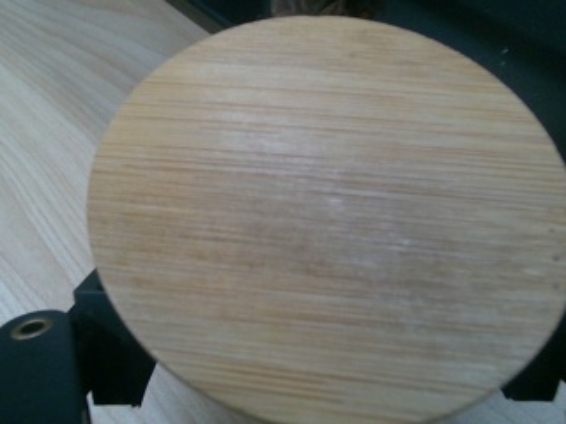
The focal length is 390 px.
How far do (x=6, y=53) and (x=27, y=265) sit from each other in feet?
0.46

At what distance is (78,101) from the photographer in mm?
198

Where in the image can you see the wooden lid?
(331, 216)

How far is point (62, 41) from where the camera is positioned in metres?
0.22

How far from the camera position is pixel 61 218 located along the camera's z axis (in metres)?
0.17

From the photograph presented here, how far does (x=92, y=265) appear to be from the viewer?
155mm

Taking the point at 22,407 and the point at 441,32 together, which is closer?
the point at 22,407

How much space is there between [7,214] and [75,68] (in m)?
0.09

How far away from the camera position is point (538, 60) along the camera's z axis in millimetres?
212

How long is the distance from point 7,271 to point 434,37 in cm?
24.1

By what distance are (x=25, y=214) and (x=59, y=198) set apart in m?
0.01

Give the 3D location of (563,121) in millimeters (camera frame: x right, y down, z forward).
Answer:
(136, -44, 189)

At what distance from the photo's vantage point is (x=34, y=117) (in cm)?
19.1

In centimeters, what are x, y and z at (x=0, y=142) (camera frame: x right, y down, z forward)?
(-13.8, -3.4, 18.3)

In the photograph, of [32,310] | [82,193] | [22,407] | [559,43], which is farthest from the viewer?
[559,43]

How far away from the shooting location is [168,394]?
0.13 metres

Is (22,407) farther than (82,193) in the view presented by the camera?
No

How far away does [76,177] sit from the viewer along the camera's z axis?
0.574 ft
